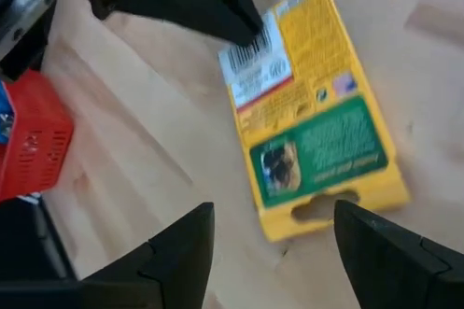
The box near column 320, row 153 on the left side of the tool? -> No
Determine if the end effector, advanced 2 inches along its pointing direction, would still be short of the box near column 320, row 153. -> No
